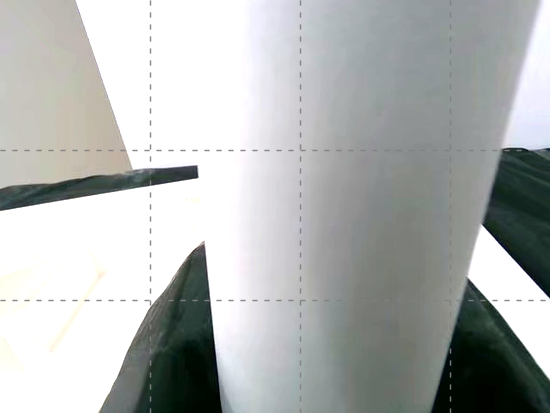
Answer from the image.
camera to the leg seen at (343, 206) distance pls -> Approximately 0.051 m
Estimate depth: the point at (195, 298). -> Approximately 0.063 m
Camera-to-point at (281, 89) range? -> Approximately 0.048 m
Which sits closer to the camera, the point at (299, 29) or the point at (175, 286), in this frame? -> The point at (299, 29)
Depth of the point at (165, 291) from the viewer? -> Approximately 0.070 m
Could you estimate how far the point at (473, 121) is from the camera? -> Approximately 0.049 m
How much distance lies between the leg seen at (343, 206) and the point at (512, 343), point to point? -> Approximately 0.043 m
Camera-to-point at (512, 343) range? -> Approximately 0.063 m
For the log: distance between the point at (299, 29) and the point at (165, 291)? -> Approximately 0.054 m
